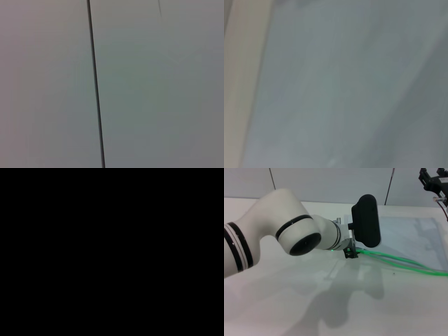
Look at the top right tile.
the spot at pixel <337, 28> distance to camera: 338 millimetres
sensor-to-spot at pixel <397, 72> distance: 307 millimetres
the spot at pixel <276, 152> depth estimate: 335 millimetres
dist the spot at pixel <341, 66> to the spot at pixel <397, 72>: 48 millimetres
